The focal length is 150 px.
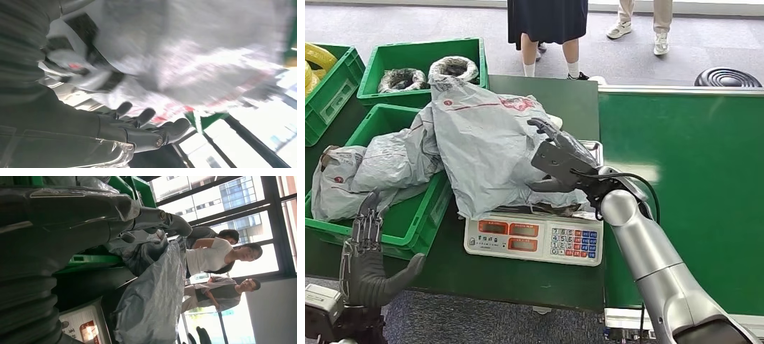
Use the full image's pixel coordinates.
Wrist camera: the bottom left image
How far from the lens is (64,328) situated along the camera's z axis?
292 millimetres

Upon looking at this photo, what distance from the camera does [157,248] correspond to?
0.37m

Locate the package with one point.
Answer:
(154, 299)

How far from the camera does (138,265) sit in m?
0.38
